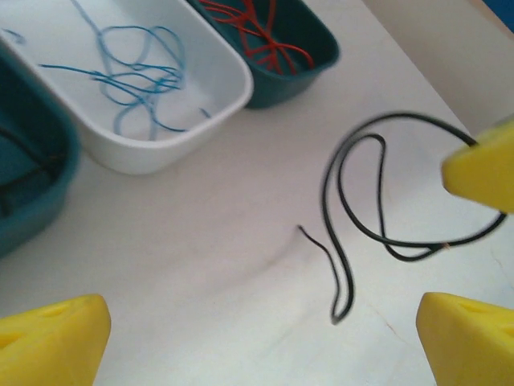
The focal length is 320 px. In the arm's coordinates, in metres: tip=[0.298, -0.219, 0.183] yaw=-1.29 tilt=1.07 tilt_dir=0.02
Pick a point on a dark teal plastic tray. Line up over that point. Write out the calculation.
Dark teal plastic tray: at (297, 27)
Spot straight below the gripper: (166, 356)
Error right in the picture ≈ 0.108 m
Error up in the picture ≈ 0.391 m
Picture right, in the arm's axes = (cos(yaw), sin(yaw)) = (cos(-1.29), sin(-1.29)) = (0.277, -0.961)
Picture up, in the arm's axes = (-sin(yaw), cos(yaw)) = (0.961, 0.277)
Move = error right × picture right + error up × picture up = 0.108 × (0.277, -0.961) + 0.391 × (0.961, 0.277) = (0.406, 0.005) m
Goal = tip + move = (0.298, -0.219) + (0.406, 0.005) = (0.704, -0.214) m
Distance to move = √(0.406² + 0.005²) = 0.406 m
Lined up before the move (within 0.02 m)? 0.406 ≥ 0.02, so no
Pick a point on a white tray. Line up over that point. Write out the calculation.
White tray: at (58, 35)
Spot straight below the gripper: (166, 356)
Error right in the picture ≈ -0.146 m
Error up in the picture ≈ 0.271 m
Picture right, in the arm's axes = (cos(yaw), sin(yaw)) = (cos(-1.29), sin(-1.29)) = (0.277, -0.961)
Picture up, in the arm's axes = (-sin(yaw), cos(yaw)) = (0.961, 0.277)
Move = error right × picture right + error up × picture up = -0.146 × (0.277, -0.961) + 0.271 × (0.961, 0.277) = (0.220, 0.215) m
Goal = tip + move = (0.298, -0.219) + (0.220, 0.215) = (0.518, -0.004) m
Distance to move = √(0.220² + 0.215²) = 0.308 m
Lined up before the move (within 0.02 m)? 0.308 ≥ 0.02, so no
